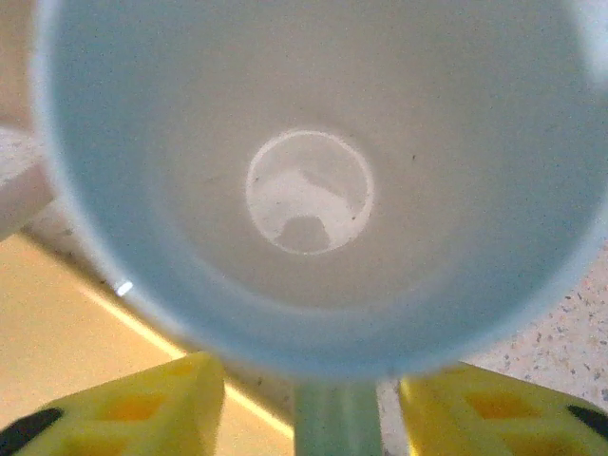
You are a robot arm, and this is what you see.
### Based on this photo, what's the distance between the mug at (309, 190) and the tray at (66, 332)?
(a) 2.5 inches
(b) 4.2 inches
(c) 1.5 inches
(b)

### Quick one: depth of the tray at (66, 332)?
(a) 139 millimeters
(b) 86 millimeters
(a)

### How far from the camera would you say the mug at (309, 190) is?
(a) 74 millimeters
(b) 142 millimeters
(b)

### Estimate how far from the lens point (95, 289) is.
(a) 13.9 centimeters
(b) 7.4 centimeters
(a)

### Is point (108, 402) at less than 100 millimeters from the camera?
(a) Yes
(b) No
(a)

